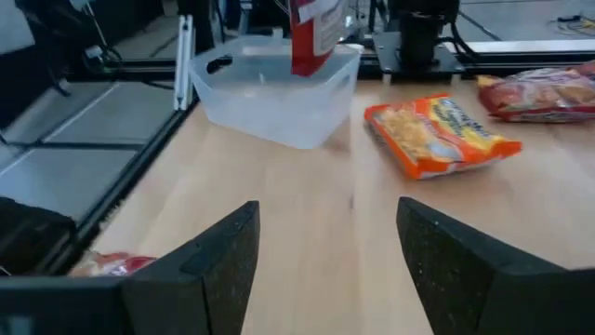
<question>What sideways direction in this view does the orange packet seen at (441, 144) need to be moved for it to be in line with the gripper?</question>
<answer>Left.</answer>
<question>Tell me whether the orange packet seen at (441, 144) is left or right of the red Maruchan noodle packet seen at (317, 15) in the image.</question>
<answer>Right.</answer>
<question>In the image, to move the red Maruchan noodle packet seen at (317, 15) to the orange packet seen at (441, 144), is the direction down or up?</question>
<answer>Down.</answer>
